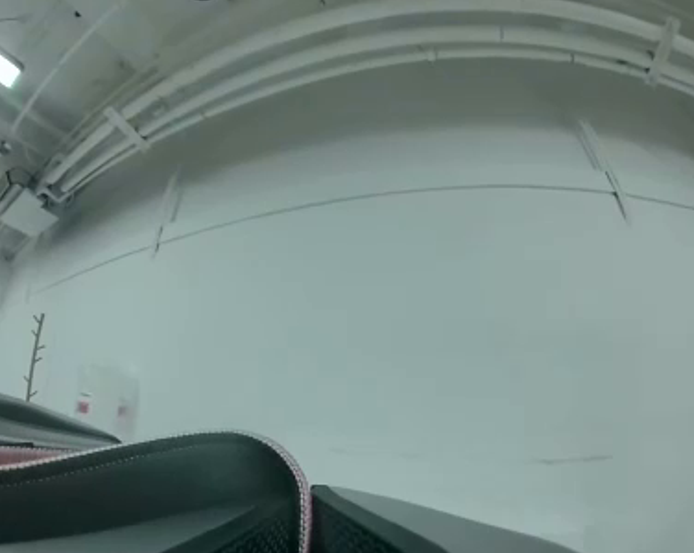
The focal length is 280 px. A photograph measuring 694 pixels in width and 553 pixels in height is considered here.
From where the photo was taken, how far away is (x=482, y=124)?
1338 millimetres

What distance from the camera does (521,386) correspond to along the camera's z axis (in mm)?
780

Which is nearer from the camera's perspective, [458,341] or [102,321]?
[458,341]

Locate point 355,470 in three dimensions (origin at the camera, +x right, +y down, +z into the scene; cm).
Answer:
(4.0, 62.2, 75.8)

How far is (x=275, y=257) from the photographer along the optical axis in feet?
4.037

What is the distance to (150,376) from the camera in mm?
1112

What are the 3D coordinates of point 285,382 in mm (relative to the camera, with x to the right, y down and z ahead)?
(-227, 387, 956)

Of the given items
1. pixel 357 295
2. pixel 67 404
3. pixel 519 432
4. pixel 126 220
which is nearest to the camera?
pixel 519 432

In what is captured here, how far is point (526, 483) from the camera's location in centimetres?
63.1

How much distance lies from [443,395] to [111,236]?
7.913ft

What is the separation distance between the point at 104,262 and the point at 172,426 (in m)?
1.448

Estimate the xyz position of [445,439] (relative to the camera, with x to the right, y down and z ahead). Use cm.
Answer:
(32.4, 49.3, 75.5)

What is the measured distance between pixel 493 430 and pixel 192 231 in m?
1.693

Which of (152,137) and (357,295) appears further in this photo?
(152,137)

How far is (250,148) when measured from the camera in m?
1.688

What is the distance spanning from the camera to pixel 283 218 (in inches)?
52.30

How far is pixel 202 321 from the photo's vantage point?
1.177 m

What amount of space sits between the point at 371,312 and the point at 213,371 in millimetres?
708

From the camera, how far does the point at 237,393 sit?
97.6 cm

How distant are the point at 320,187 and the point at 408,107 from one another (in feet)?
2.318

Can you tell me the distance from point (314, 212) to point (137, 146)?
1283 mm

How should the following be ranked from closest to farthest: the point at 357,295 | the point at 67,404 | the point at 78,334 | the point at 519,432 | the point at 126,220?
the point at 519,432 → the point at 357,295 → the point at 67,404 → the point at 78,334 → the point at 126,220
